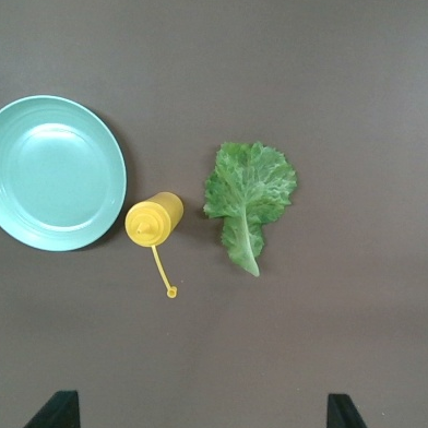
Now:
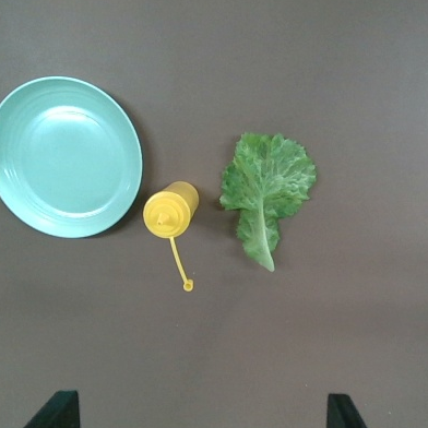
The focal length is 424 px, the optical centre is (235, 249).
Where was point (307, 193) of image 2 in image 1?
[288, 199]
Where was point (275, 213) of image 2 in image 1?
[259, 219]
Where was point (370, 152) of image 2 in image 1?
[349, 156]
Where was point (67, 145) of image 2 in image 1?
[53, 161]
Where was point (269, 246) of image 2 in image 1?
[253, 251]
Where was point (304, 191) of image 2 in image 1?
[285, 197]
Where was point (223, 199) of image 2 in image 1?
[207, 207]
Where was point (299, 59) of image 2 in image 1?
[275, 69]
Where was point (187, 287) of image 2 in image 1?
[170, 294]
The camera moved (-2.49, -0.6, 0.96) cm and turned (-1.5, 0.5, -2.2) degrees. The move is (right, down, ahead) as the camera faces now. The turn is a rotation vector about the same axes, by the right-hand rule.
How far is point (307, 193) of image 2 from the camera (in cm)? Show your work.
Match in image 1: (288, 199)
Lens distortion: small
Corrected for the turn = (288, 199) rotated by (1.5, -0.5, 2.2) degrees = (287, 190)
Disparity in x = 287 − 307 = -20 px
Pixels from centre = 287 − 235 = 52 px
Depth = (focal length × move right − pixels from centre × move ahead) ÷ disparity = (424 × (-2.49) − 52 × 0.96) ÷ (-20) = (-1055.76 − 49.92) ÷ (-20) = -1105.68 ÷ (-20) = 55.3 cm
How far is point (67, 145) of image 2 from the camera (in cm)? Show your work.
Match in image 1: (53, 161)
Lens distortion: small
Corrected for the turn = (53, 161) rotated by (1.5, -0.5, 2.2) degrees = (51, 142)
Disparity in x = 51 − 67 = -16 px
Pixels from centre = 51 − 235 = -184 px
Depth = (focal length × move right − pixels from centre × move ahead) ÷ disparity = (424 × (-2.49) − (-184) × 0.96) ÷ (-16) = (-1055.76 − (-176.64)) ÷ (-16) = -879.12 ÷ (-16) = 54.9 cm
